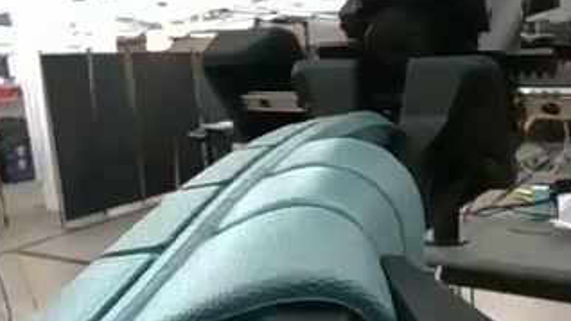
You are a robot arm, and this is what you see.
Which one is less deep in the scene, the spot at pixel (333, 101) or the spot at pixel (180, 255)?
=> spot at pixel (180, 255)
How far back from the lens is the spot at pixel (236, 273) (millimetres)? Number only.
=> 82
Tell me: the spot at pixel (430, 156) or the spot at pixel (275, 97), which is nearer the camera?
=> spot at pixel (430, 156)
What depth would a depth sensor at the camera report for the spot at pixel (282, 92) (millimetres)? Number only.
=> 224
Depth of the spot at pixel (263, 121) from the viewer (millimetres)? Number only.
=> 233
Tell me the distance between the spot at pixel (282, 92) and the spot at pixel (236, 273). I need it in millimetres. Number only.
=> 148
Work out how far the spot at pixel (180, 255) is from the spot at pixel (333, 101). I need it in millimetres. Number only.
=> 100
